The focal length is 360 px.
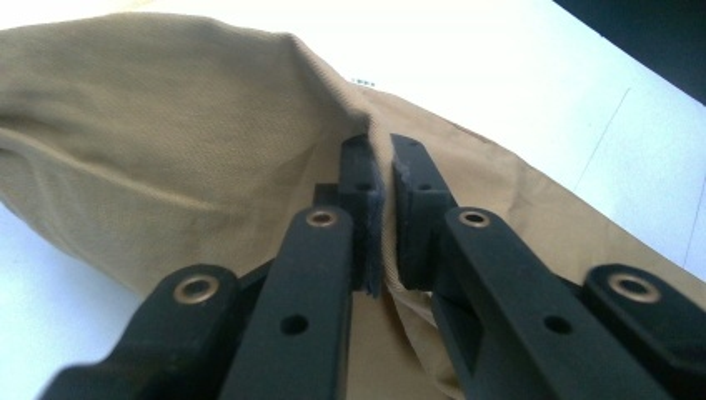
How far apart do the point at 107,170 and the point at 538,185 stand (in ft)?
0.83

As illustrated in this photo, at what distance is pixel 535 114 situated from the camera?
292 mm

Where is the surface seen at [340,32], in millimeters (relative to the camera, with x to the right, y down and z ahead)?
(-8, -128, 276)

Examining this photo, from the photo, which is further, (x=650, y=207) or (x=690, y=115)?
(x=690, y=115)

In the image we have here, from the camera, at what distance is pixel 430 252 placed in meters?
0.09

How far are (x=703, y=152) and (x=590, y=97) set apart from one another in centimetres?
12.0

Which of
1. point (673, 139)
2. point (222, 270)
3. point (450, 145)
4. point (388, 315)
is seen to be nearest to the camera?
point (222, 270)

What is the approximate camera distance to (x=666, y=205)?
28.3cm

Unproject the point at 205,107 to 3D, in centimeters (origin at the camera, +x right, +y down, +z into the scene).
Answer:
(-6.0, -3.8, 14.7)

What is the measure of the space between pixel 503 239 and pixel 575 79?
13.28 inches

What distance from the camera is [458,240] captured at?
0.237ft

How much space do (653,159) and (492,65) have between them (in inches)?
6.32

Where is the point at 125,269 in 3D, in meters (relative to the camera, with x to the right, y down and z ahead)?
(-0.091, 0.028, 0.145)

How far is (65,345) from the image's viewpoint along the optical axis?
14.6cm

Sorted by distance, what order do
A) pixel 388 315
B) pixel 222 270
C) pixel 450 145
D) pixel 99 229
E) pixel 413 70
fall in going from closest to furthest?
pixel 222 270 → pixel 99 229 → pixel 388 315 → pixel 450 145 → pixel 413 70

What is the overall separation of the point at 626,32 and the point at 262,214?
0.43 meters

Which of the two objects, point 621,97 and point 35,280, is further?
point 621,97

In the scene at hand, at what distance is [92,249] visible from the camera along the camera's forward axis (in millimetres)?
143

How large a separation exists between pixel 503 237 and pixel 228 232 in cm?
12.0

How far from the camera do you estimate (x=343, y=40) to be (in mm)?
272

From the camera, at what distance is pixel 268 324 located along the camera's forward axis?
0.177 feet

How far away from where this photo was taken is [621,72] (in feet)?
1.18
